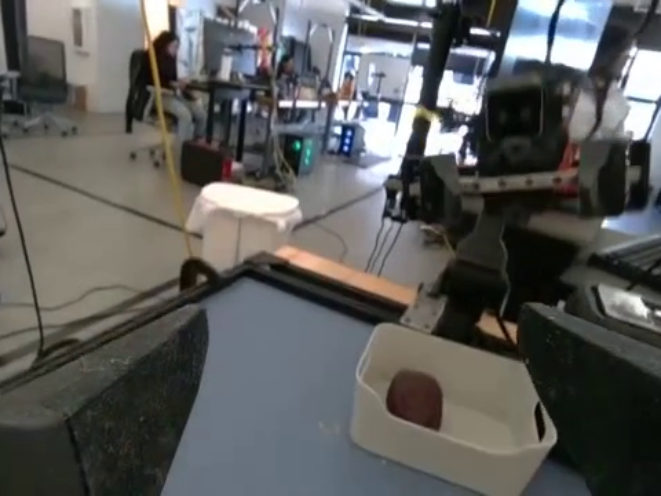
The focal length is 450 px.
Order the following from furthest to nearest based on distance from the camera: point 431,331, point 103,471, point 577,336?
point 431,331 → point 577,336 → point 103,471

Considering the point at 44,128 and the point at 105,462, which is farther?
the point at 44,128

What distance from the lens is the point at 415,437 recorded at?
0.43 m

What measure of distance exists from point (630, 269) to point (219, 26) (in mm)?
4008

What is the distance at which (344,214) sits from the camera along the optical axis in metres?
4.05

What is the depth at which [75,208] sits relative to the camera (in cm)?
314.3

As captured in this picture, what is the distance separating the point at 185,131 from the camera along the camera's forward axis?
442.0 cm

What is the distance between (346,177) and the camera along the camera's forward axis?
206.34 inches

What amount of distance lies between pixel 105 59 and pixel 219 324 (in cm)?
603.5

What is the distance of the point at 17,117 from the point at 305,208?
141.28 inches

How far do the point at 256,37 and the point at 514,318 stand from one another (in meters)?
4.30

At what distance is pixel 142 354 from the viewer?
7.6 centimetres

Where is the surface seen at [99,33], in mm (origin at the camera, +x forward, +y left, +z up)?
(5366, 2815, 2610)

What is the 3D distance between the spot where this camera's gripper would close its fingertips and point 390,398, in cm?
39.8

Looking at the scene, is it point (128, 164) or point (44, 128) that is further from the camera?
point (44, 128)

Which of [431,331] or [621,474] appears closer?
[621,474]

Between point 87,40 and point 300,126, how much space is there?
2.92m

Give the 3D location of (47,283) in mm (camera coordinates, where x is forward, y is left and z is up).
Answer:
(2201, 1424, -177)

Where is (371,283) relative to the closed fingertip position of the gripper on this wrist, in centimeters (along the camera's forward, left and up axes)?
(70.8, -6.5, -4.4)

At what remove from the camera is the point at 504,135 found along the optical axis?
40.7cm

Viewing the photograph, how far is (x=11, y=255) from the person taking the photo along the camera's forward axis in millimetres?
2377

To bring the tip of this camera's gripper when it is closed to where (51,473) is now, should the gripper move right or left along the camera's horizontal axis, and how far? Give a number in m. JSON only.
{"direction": "left", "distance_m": 0.043}

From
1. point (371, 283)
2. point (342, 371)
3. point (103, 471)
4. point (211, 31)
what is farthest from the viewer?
point (211, 31)

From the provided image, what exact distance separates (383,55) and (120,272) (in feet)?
11.90

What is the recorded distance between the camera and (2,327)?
5.974 feet

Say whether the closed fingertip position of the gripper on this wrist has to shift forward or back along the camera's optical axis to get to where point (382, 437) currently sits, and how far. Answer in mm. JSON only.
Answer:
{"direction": "forward", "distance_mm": 334}

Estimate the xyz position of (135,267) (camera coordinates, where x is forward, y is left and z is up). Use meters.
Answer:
(2.520, 1.114, -0.115)
